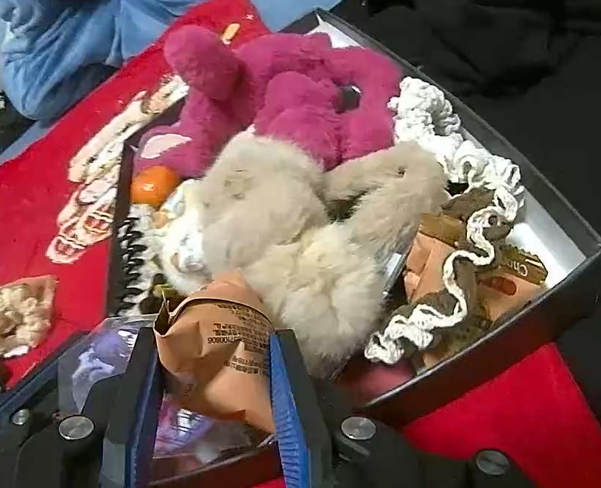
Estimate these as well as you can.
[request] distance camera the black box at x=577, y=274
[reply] 12.4 cm.
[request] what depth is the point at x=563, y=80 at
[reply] 22.3 cm.
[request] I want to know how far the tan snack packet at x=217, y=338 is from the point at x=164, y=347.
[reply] 1.5 cm.
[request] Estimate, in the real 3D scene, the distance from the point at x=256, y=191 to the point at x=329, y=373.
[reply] 7.0 cm.
